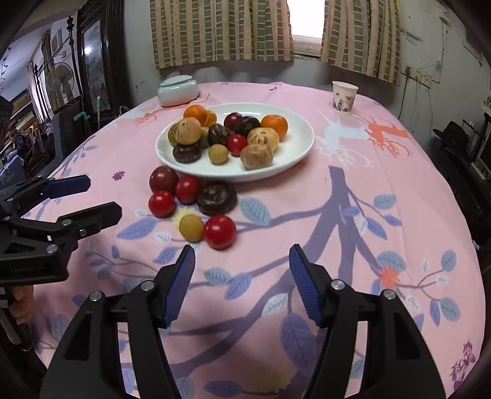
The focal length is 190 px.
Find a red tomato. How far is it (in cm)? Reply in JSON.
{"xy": [220, 232], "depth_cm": 16.5}
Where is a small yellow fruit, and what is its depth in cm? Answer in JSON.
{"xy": [191, 226], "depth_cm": 17.4}
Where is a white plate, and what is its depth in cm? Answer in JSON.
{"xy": [297, 144], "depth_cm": 28.1}
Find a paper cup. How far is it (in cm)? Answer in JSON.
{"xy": [343, 92], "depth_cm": 36.9}
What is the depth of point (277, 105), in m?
0.44
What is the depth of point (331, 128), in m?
0.35
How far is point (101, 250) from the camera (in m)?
0.17
